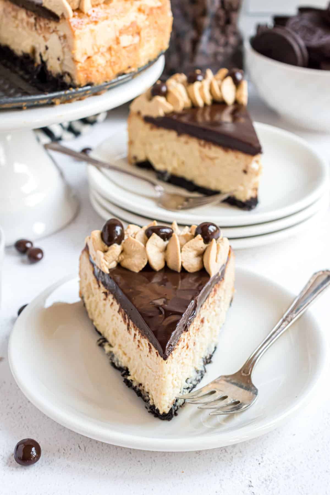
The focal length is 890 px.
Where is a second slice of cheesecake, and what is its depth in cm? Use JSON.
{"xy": [198, 135], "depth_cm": 63.9}
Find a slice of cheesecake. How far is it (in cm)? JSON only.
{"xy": [158, 304], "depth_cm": 45.4}
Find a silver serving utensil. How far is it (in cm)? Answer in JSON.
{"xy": [160, 190], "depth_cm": 63.2}
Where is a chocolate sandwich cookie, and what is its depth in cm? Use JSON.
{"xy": [281, 46], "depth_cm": 72.9}
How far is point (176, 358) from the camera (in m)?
0.449
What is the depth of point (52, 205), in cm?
60.6
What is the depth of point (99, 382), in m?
0.463
